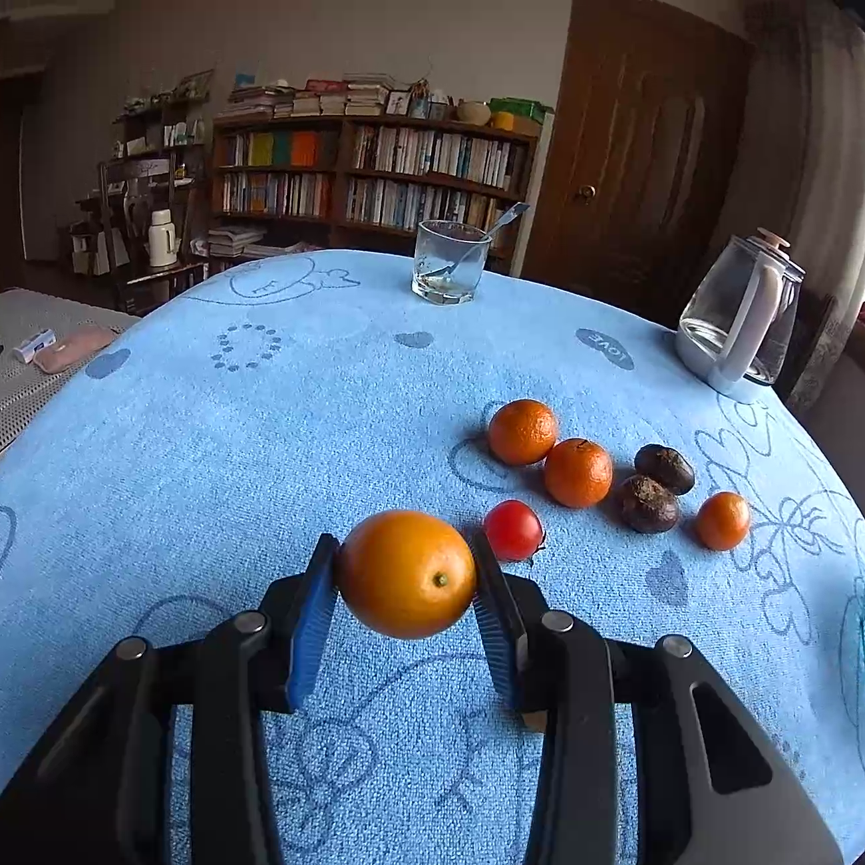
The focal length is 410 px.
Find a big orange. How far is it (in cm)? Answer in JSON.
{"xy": [405, 569], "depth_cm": 9.5}
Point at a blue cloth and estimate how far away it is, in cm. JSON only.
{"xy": [298, 398], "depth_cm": 24.0}
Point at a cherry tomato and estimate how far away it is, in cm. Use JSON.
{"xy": [512, 527], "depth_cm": 16.9}
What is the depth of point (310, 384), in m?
0.254
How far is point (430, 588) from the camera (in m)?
0.094
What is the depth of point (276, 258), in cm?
45.3
